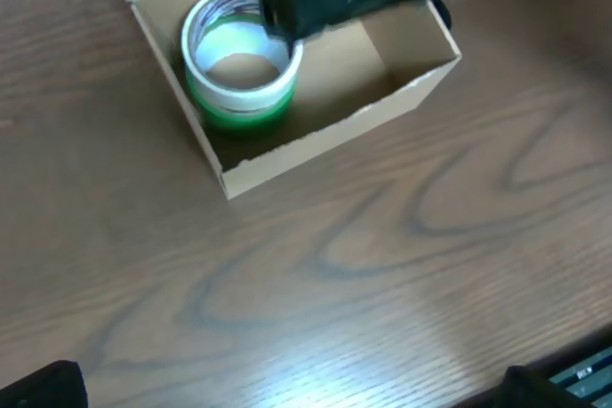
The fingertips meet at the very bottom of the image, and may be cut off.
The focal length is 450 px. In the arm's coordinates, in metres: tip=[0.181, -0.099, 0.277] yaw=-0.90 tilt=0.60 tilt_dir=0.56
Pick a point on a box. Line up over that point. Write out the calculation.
Box: pixel (377, 62)
Going straight down, the gripper lands at: (260, 316)
Gap right in the image ≈ 0.103 m
Gap up in the image ≈ 0.232 m
Image right, in the arm's axes = (cos(yaw), sin(yaw)) = (cos(-0.90), sin(-0.90)) = (0.622, -0.783)
Image up, in the arm's axes = (-sin(yaw), cos(yaw)) = (0.783, 0.622)
Move = gap right * image right + gap up * image up = 0.103 * (0.622, -0.783) + 0.232 * (0.783, 0.622) = (0.246, 0.064) m
New position = tip + move = (0.181, -0.099) + (0.246, 0.064) = (0.427, -0.035) m
Distance to move = sqrt(0.246^2 + 0.064^2) = 0.254 m
Already lined up (within 0.02 m)? 0.254 >= 0.02, so no
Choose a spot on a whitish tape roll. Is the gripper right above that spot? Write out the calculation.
Whitish tape roll: pixel (222, 32)
Going straight down, the gripper lands at: (260, 316)
Gap right in the image ≈ -0.037 m
Gap up in the image ≈ 0.233 m
Image right, in the arm's axes = (cos(yaw), sin(yaw)) = (cos(-0.90), sin(-0.90)) = (0.622, -0.783)
Image up, in the arm's axes = (-sin(yaw), cos(yaw)) = (0.783, 0.622)
Move = gap right * image right + gap up * image up = -0.037 * (0.622, -0.783) + 0.233 * (0.783, 0.622) = (0.159, 0.174) m
New position = tip + move = (0.181, -0.099) + (0.159, 0.174) = (0.340, 0.075) m
Distance to move = sqrt(0.159^2 + 0.174^2) = 0.236 m
Lined up (within 0.02 m)? 0.236 >= 0.02, so no
